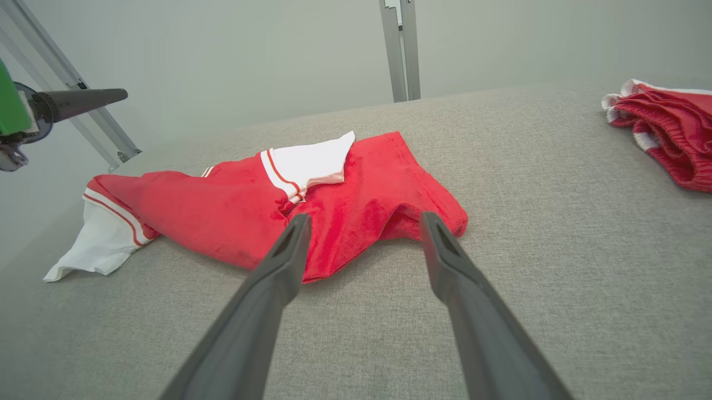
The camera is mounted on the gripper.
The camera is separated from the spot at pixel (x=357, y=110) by 476 millimeters.
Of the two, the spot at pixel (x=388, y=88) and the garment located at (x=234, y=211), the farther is the spot at pixel (x=388, y=88).
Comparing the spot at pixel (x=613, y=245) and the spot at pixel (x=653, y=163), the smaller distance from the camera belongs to the spot at pixel (x=613, y=245).
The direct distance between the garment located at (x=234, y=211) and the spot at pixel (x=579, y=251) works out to 292 millimeters.
